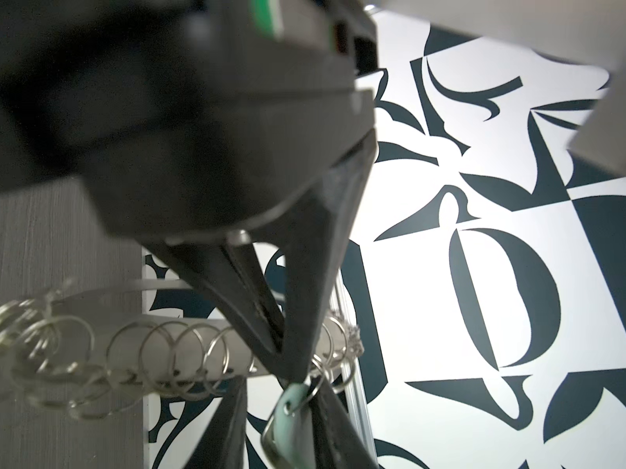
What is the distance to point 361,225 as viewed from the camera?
52.5cm

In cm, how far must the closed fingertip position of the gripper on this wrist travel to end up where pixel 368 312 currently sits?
42.3

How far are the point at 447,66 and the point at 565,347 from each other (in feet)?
1.635

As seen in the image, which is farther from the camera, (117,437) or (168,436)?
(168,436)

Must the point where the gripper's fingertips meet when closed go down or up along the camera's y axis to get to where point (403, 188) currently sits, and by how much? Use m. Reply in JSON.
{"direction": "up", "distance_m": 0.132}

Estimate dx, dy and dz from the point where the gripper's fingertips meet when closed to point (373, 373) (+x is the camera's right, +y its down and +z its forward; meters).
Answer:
(0.115, 0.177, 0.380)

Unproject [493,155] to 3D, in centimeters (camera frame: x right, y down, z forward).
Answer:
(31.7, -13.2, 51.5)

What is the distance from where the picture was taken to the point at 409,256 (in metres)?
0.502

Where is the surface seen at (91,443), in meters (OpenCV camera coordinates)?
(-0.343, 0.304, 0.364)

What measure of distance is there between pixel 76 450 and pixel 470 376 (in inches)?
24.01

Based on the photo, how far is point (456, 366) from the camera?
45.8cm

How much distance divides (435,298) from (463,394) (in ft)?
0.468

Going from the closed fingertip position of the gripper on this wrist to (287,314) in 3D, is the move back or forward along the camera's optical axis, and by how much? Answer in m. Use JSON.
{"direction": "back", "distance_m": 0.018}

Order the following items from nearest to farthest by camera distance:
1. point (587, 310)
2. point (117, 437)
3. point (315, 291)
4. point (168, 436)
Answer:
point (315, 291), point (117, 437), point (587, 310), point (168, 436)

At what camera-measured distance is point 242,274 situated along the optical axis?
0.092m

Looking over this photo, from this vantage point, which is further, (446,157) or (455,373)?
(446,157)

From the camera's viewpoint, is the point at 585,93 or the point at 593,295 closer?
the point at 593,295

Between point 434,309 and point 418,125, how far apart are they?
0.328m

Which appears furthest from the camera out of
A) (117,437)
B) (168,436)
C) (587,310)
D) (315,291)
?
(168,436)

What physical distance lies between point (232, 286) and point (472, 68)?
65.4 centimetres

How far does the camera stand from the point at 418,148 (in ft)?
1.765

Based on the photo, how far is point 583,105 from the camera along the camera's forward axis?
51.2cm

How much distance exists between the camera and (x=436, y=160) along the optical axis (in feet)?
1.734

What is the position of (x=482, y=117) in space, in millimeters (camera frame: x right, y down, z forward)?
(309, -204, 532)

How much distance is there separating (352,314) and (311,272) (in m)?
0.460

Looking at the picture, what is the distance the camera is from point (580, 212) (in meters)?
0.478

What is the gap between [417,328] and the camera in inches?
18.77
